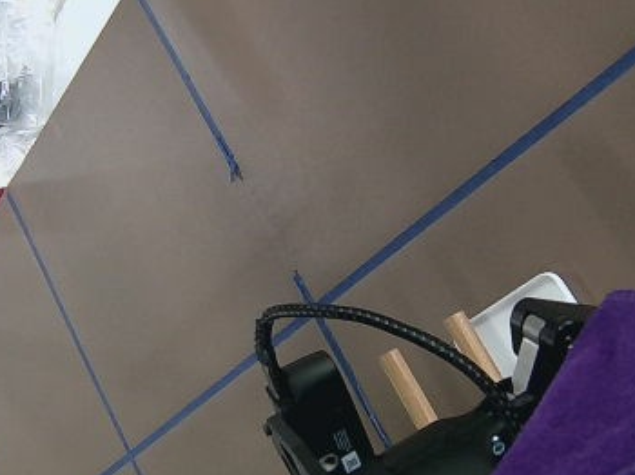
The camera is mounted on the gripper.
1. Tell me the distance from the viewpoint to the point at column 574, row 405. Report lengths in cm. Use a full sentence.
The z-distance from the camera to the point at column 574, row 405 is 25.5 cm.
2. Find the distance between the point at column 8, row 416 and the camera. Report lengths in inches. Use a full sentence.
The point at column 8, row 416 appears at a camera distance of 49.3 in.
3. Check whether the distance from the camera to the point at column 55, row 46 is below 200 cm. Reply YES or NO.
YES
